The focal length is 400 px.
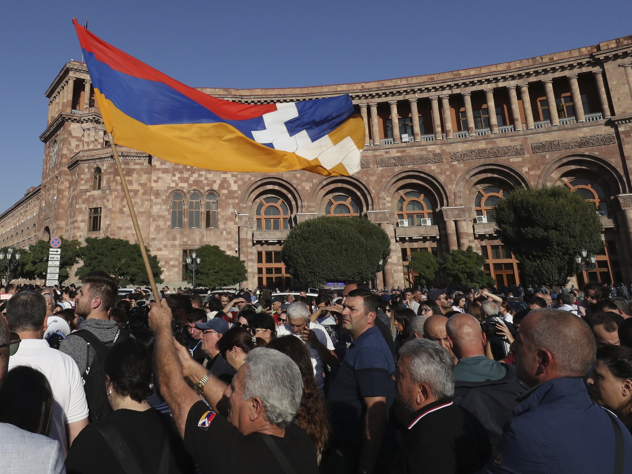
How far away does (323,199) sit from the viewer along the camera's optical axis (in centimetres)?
3209

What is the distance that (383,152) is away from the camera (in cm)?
3158

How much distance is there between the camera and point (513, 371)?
310 centimetres

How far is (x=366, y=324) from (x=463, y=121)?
33.2 meters

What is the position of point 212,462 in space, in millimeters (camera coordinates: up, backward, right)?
(-1074, -1911, -491)

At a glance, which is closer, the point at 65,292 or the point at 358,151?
the point at 358,151

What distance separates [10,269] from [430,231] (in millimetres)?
29288

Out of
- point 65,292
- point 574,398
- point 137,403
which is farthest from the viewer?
point 65,292

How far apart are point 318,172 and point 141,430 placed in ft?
16.8

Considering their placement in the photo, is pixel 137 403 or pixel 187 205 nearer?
pixel 137 403

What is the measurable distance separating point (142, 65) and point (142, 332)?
13.9 ft

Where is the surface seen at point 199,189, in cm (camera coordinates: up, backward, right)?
(369, -3095, -900)

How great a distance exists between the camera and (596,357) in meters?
2.87

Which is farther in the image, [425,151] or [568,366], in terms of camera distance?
[425,151]

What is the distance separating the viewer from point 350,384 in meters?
3.59

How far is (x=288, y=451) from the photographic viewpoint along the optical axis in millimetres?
2053

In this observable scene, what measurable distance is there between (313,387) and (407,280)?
2821 cm

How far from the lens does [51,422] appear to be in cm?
245

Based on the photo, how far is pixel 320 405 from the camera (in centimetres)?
271

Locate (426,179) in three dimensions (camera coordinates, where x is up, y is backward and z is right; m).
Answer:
(4.46, -31.04, 8.57)

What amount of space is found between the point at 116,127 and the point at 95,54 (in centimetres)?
120

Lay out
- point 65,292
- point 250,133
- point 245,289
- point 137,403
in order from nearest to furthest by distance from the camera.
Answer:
point 137,403
point 250,133
point 65,292
point 245,289

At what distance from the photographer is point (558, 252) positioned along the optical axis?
23957 millimetres
